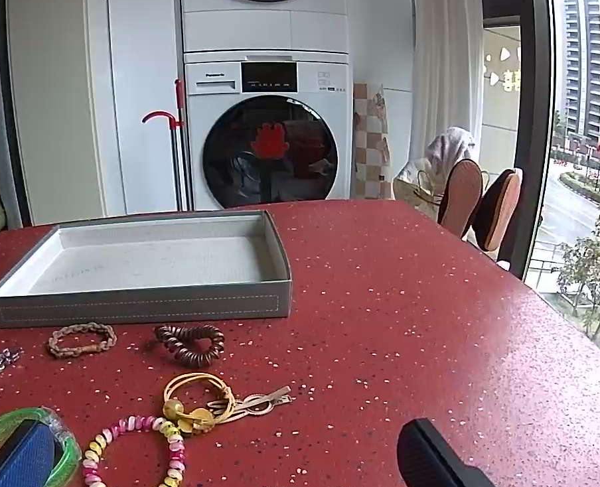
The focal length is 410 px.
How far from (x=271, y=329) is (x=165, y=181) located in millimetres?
1268

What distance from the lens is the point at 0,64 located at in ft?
3.021

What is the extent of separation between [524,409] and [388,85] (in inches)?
62.87

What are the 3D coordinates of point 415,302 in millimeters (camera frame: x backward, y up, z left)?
(-399, -56, -117)

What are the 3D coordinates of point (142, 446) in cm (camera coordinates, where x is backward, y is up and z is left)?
(-21.1, -12.2, 9.3)

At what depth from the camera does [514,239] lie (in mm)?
1248

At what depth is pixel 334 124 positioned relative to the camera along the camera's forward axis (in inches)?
58.26

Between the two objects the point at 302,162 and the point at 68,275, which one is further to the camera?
the point at 302,162

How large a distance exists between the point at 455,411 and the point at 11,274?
0.434 metres

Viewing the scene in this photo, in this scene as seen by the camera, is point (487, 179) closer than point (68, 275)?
No

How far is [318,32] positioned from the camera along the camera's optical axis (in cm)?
134.5

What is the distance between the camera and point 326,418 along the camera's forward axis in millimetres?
248

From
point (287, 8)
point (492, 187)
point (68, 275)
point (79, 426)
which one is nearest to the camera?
point (79, 426)

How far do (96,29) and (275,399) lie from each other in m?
1.276

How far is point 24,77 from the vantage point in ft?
3.115

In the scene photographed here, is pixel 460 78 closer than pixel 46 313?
No

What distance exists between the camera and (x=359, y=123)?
1.556 meters

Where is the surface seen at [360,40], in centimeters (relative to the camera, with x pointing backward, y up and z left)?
(-153.2, 84.1, -28.0)

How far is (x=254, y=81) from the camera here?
1.368 metres

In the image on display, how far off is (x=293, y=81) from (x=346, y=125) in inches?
9.94

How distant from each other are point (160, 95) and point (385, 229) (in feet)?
3.618

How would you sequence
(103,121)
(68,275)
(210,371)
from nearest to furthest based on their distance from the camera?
(210,371)
(68,275)
(103,121)

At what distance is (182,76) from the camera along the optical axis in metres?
1.325
